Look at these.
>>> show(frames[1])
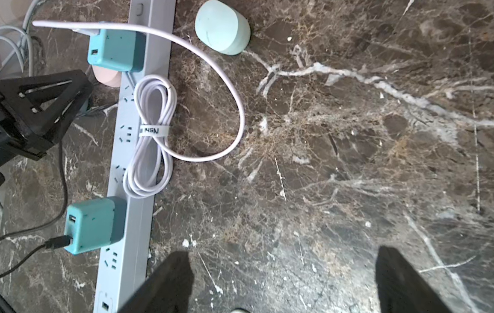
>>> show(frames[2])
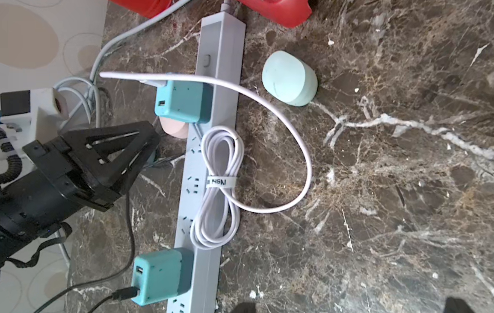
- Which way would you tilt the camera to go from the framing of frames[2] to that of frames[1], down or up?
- down
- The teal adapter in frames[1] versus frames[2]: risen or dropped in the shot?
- risen
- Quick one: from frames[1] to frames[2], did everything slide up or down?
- down
